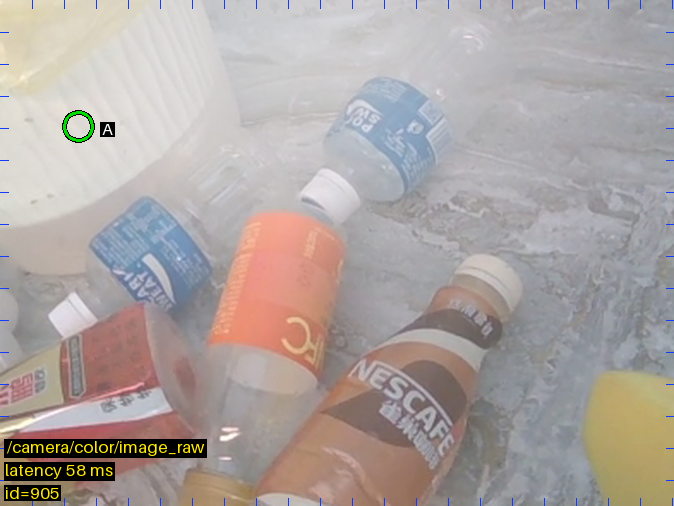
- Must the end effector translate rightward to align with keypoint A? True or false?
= False
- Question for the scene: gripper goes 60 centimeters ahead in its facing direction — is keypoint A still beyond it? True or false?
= False
